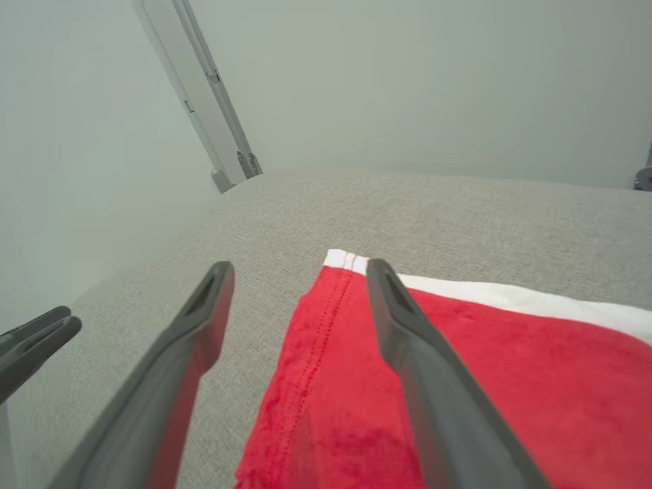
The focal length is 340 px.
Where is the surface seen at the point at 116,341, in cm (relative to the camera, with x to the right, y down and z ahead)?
(-21.9, 10.3, 32.8)

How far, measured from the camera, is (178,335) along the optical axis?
75mm

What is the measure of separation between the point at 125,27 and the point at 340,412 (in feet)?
3.018

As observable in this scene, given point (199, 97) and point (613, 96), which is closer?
point (613, 96)

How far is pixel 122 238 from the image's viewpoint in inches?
30.83

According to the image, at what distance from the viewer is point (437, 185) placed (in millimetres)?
359

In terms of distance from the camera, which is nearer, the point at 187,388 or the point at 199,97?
the point at 187,388

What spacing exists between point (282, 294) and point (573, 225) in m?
0.222

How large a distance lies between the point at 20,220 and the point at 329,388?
0.746m

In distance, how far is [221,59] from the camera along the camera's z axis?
2.840 feet

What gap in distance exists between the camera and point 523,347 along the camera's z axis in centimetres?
18.8

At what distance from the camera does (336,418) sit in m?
0.184

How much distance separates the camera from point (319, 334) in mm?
233

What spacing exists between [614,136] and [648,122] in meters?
0.037

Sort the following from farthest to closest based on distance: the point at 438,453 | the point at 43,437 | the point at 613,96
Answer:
the point at 613,96 > the point at 43,437 > the point at 438,453

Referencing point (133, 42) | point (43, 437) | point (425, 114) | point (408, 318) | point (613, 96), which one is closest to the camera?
point (408, 318)

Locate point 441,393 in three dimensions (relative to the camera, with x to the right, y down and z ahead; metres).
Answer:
(0.023, 0.030, 0.070)

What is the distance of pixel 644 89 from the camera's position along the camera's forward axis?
43.0 cm

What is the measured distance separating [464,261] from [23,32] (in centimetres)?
85.6

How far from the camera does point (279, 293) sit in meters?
0.294

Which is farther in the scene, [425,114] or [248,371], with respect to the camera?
[425,114]

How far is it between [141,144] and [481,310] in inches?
33.36

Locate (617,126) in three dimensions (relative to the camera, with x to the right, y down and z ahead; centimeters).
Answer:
(37.8, -15.3, 46.7)
